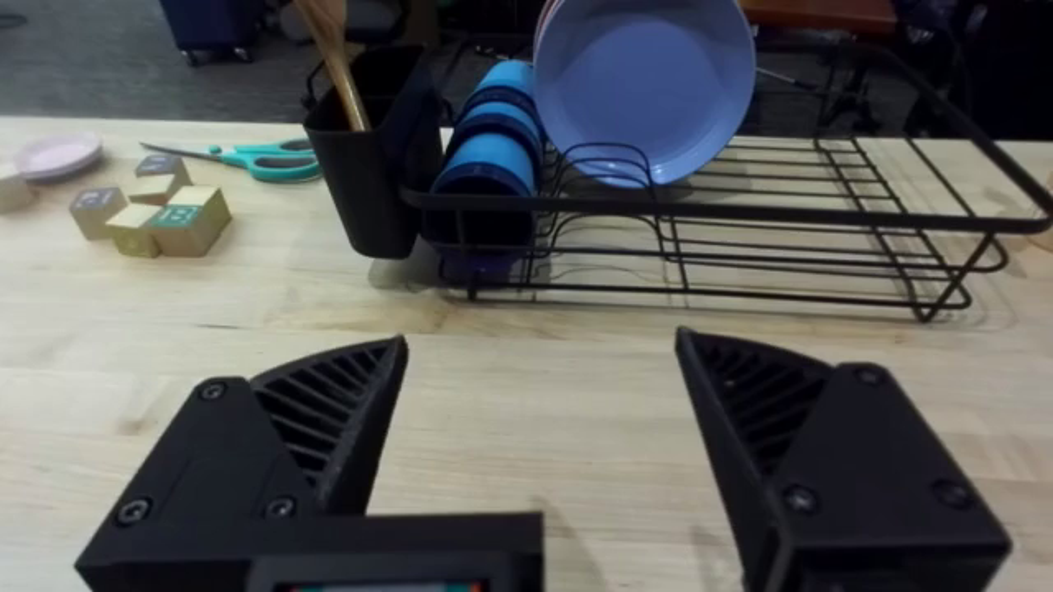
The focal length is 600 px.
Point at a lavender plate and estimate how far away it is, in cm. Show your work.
Location: (640, 83)
Edges: (528, 94), (751, 94)
Span in the image = 751 - 528 = 223 px
True span ≈ 17.8 cm
Depth = focal length * true span / span in the image = 600 * 17.8 / 223 = 47.9 cm
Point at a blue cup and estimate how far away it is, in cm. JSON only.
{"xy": [492, 140], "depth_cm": 43.0}
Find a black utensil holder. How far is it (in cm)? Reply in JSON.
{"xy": [377, 157], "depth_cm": 35.8}
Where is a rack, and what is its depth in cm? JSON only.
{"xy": [790, 214], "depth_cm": 34.4}
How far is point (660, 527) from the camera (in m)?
0.299
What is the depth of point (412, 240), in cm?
41.4
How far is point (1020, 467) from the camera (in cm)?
32.3
